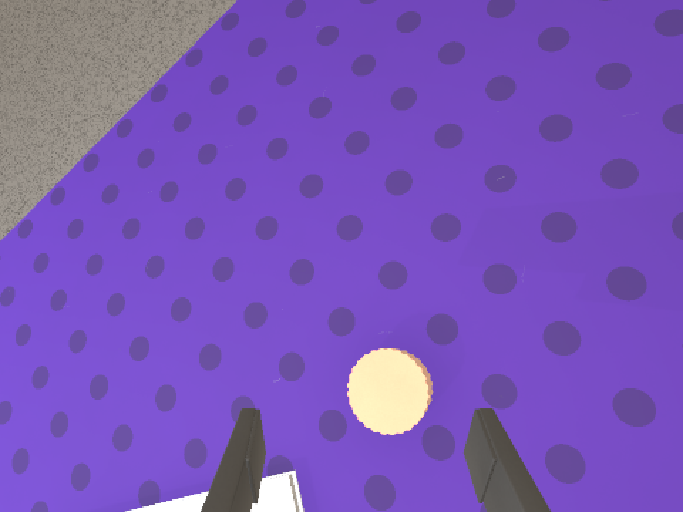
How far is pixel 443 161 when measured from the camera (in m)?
0.229

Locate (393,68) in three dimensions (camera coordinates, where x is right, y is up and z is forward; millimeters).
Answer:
(33, 119, 252)

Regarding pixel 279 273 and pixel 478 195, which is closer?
pixel 478 195

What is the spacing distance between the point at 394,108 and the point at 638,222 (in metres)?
0.144

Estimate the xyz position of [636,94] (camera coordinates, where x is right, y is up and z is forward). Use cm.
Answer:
(15.3, 8.3, 20.5)

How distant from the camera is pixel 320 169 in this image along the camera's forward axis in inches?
9.92

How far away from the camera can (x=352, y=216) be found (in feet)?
0.781

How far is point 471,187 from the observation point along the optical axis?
0.220m

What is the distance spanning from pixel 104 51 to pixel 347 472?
5.443 feet

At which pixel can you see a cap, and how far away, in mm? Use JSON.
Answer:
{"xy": [389, 390], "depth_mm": 187}

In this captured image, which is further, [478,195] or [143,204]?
[143,204]

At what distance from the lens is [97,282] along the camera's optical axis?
0.287m

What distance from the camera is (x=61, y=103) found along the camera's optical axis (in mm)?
1387

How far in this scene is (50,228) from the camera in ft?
1.032

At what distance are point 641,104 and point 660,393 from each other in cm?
14.2

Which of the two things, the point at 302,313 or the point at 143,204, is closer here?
the point at 302,313

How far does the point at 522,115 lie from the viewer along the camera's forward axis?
221mm

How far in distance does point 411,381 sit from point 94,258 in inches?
9.78
